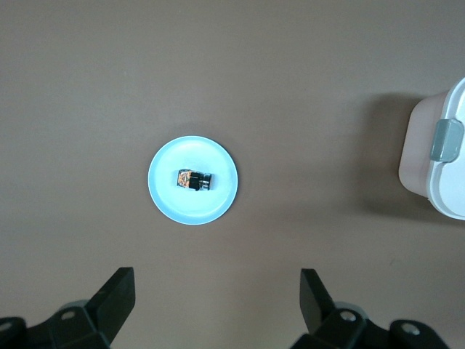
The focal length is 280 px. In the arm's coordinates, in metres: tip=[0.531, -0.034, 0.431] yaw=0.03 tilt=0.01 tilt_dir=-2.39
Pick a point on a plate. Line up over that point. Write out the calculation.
Plate: pixel (196, 153)
Going straight down, the gripper lands at: (231, 188)
Offset right in the picture ~ -0.071 m
Offset up in the picture ~ 0.075 m
Picture right, in the arm's axes = (cos(yaw), sin(yaw)) = (cos(0.03), sin(0.03)) = (1.000, 0.030)
Picture up, in the arm's axes = (-sin(yaw), cos(yaw)) = (-0.030, 1.000)
Move = offset right * picture right + offset up * picture up = -0.071 * (1.000, 0.030) + 0.075 * (-0.030, 1.000) = (-0.073, 0.073) m
Goal = tip + move = (0.531, -0.034) + (-0.073, 0.073) = (0.458, 0.039) m
Distance to move = sqrt((-0.073)**2 + 0.073**2) = 0.103 m
Lined up already (within 0.02 m)? 0.103 >= 0.02, so no
